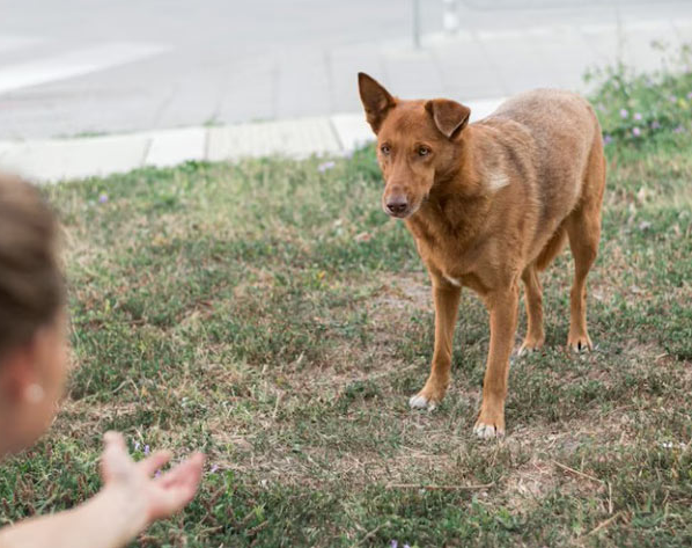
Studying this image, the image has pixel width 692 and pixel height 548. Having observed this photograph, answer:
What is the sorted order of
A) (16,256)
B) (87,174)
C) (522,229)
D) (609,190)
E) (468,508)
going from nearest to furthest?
(16,256) < (468,508) < (522,229) < (609,190) < (87,174)

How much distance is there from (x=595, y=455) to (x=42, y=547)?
8.42 ft

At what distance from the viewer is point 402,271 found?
5.92m

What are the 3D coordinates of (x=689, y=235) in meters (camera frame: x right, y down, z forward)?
(2.03, -0.23, 5.98)

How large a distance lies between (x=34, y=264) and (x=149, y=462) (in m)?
0.73

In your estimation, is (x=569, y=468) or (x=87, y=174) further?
(x=87, y=174)

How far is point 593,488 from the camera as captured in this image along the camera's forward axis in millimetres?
3693

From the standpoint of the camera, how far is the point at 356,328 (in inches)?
203

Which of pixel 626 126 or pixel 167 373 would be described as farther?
pixel 626 126

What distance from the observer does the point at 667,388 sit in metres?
4.35

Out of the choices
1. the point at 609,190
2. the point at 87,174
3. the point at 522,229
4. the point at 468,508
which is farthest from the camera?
the point at 87,174

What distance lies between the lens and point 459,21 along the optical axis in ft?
46.3

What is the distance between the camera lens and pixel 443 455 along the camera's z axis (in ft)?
13.2

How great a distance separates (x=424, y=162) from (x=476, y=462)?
1189 mm

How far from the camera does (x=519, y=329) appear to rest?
17.5ft

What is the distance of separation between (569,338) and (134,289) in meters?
2.39

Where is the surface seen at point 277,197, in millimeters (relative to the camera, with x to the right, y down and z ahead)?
(-480, -532, 7046)

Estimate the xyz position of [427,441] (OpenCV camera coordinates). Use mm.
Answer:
(337, 692, 4145)

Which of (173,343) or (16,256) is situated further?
(173,343)

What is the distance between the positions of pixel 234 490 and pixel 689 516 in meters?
1.59

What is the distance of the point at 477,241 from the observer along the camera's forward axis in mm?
4179

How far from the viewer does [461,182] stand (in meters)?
4.12

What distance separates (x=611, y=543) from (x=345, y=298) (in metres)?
2.51
